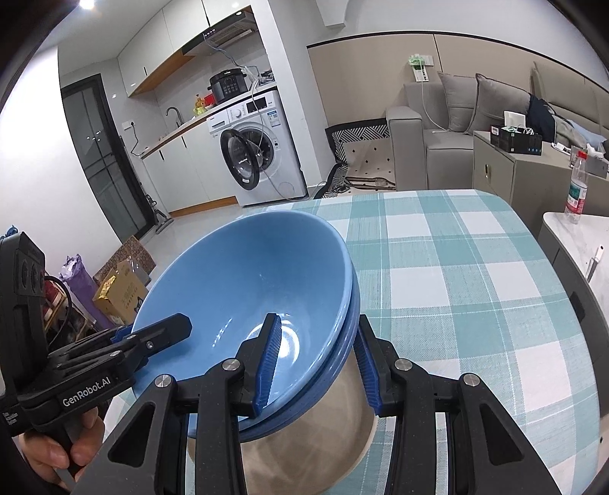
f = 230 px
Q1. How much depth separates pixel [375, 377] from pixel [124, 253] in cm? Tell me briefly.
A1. Close to 122.9 centimetres.

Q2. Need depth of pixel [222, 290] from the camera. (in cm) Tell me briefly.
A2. Somewhere near 19.8 centimetres.

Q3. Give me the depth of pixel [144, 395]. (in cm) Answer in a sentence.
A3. The camera is 5.3 centimetres from pixel [144, 395].

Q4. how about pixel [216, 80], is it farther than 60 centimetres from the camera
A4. yes

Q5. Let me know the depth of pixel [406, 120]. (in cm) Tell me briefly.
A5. Close to 95.7 centimetres.

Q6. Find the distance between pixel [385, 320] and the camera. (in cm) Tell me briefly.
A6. Close to 26.7 centimetres.

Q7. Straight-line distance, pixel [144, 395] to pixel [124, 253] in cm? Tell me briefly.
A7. About 185.3 centimetres, straight-line.

